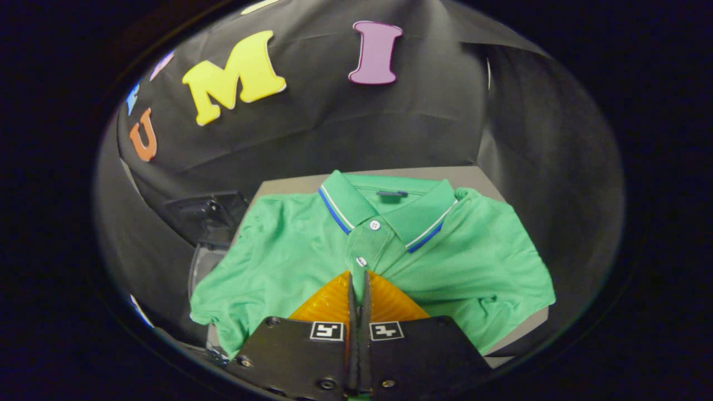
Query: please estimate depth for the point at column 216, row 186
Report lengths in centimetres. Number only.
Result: 61.3
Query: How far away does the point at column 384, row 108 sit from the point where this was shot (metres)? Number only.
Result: 0.475
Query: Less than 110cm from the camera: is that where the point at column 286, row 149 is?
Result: yes
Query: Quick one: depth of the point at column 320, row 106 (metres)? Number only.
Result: 0.450
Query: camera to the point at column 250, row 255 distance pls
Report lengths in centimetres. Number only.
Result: 16.5
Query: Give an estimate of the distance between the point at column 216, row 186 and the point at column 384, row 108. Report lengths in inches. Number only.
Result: 30.7
